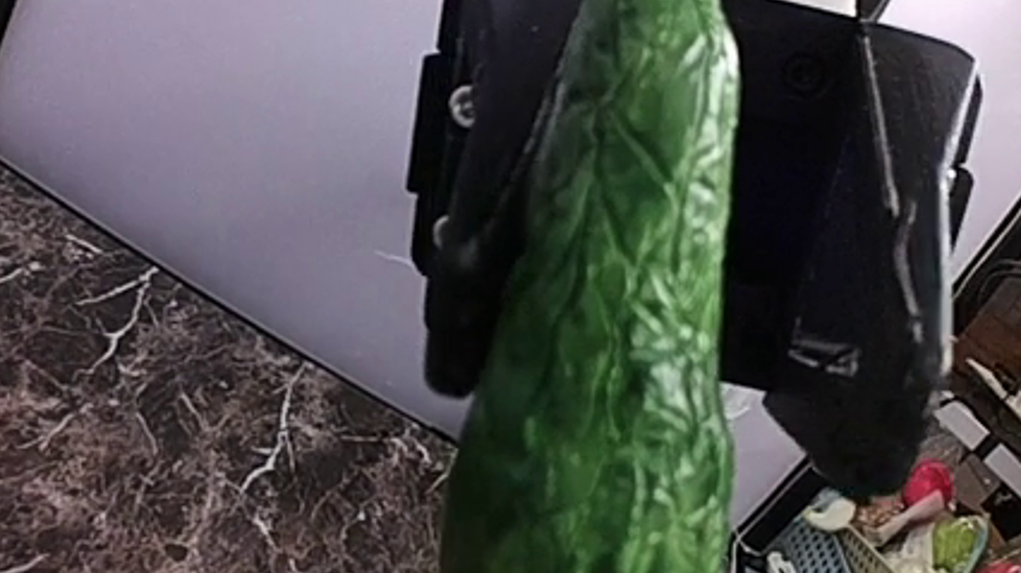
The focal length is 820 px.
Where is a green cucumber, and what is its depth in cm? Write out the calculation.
Location: (590, 480)
Edge pixels: (479, 393), (722, 414)
Span in pixels = sqrt((722 - 479)^2 + (414 - 393)^2) = 244 px
Real span ≈ 2.2 cm
Distance = focal length * real span / span in pixels = 820 * 2.2 / 244 = 7.4 cm
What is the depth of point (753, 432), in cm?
85.3
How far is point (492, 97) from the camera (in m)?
0.10
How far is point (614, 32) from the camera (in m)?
0.08
